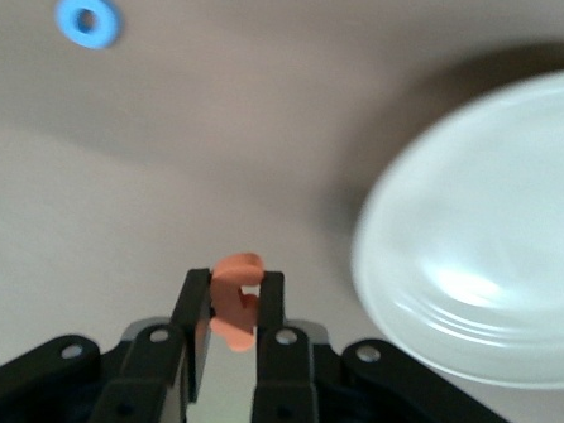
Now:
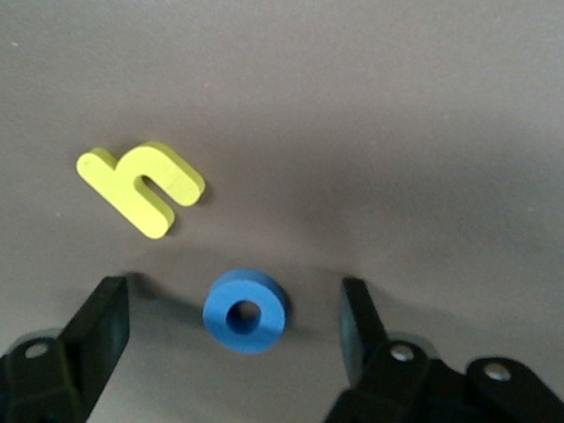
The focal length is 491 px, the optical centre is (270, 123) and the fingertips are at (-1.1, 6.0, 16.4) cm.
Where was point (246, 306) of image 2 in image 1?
[88, 14]
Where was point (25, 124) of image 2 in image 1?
out of view
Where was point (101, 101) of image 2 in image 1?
out of view
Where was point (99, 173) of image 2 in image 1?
out of view
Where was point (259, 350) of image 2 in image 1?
[99, 45]
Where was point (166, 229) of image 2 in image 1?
out of view
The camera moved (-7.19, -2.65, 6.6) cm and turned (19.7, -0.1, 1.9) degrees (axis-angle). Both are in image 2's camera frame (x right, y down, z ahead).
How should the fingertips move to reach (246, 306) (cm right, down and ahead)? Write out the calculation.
Same point in image 1: (88, 14)
Lens distortion: small
With the camera's turn undone = (88, 14) rotated by (-19.7, 0.1, -1.9) degrees = (91, 191)
Parallax in x = 91 - 246 = -155 px
Pixels from centre = 91 - 270 = -179 px
Depth = (focal length × move right - pixels from centre × move ahead) / parallax = (491 × (-7.19) - (-179) × 6.6) / (-155) = (-3530.29 - (-1181.4)) / (-155) = -2348.89 / (-155) = 15.2 cm
Right of the camera = (x - centre x) × depth / focal length = (246 - 270) × 15.2 / 491 = -0.7 cm
Down from the camera = (y - centre y) × depth / focal length = (306 - 123) × 15.2 / 491 = 5.7 cm
Offset = (right, down, depth) - fingertips = (-0.7, 5.7, 15.2) - (-1.1, 6.0, 16.4) = (0.4, -0.3, -1.2) cm
If I closed now, would that point be between the fingertips? yes
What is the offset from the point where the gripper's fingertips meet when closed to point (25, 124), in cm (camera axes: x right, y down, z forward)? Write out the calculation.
Same point in image 1: out of view, so can't triangulate
Depth ≈ 15.1 cm
Right of the camera = (x - centre x) × depth / focal length = (25 - 270) × 15.1 / 491 = -7.5 cm
Down from the camera = (y - centre y) × depth / focal length = (124 - 123) × 15.1 / 491 = 0.0 cm
Offset = (right, down, depth) - fingertips = (-7.5, 0.0, 15.1) - (-1.1, 6.0, 16.4) = (-6.4, -6.0, -1.3) cm
If I closed now, would that point be between the fingertips? no
